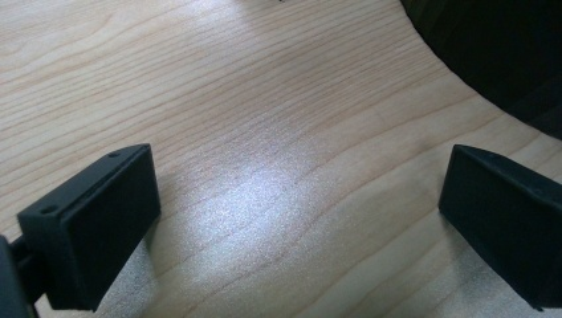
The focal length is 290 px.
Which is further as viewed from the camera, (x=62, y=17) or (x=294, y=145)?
(x=62, y=17)

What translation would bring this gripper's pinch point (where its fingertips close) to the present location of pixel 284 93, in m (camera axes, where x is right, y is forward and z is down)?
(-0.003, 0.006, -0.021)

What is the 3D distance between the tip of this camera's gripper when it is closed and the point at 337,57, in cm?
4.5

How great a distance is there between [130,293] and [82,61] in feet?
0.312

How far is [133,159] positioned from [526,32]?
0.123 m

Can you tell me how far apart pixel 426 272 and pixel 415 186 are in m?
0.028

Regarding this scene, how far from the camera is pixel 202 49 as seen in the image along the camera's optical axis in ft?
0.400

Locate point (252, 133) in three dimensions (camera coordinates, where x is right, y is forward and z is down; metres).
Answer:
(-0.010, 0.107, -0.010)

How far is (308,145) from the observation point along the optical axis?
0.345ft

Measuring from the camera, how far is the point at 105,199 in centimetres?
6.2

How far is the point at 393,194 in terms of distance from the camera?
0.323ft

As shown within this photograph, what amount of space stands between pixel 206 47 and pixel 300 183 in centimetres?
7.2

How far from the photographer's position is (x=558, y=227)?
0.055 m

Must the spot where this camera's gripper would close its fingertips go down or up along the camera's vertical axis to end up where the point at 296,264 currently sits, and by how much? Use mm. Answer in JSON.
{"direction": "down", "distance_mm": 37}

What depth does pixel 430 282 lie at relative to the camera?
88 millimetres

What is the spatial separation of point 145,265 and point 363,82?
0.337 feet

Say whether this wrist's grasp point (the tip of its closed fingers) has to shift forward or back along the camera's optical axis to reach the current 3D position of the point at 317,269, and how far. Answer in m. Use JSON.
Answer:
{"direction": "back", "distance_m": 0.019}

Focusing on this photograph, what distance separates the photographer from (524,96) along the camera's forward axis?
0.336ft

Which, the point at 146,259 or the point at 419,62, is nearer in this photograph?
the point at 146,259

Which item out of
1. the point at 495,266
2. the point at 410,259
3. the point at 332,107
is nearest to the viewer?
the point at 495,266

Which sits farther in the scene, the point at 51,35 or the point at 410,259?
the point at 51,35

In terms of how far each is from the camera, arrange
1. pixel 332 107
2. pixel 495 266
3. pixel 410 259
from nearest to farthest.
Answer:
pixel 495 266, pixel 410 259, pixel 332 107

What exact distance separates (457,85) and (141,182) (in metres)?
0.122

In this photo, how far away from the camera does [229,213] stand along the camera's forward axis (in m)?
0.095

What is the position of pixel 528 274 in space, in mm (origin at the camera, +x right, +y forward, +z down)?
(53, 62, 25)

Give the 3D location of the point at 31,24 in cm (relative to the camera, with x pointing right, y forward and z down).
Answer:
(-11.0, 12.6, -6.0)

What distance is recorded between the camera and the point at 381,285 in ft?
0.286
